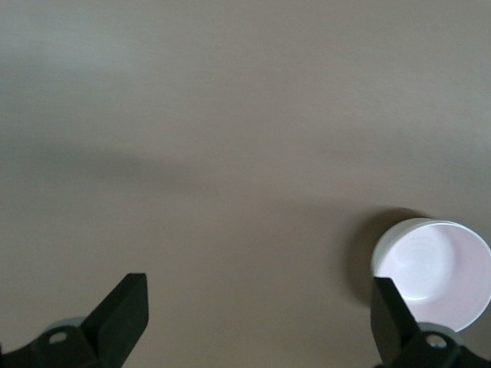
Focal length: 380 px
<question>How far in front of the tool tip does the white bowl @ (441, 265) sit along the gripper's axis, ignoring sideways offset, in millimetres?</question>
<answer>Around 224 millimetres to go.</answer>
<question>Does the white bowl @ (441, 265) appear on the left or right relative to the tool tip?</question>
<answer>Confirmed: right.</answer>
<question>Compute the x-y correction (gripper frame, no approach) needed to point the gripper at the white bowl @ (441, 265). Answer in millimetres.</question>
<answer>You'd move 173 millimetres right and 73 millimetres down.</answer>
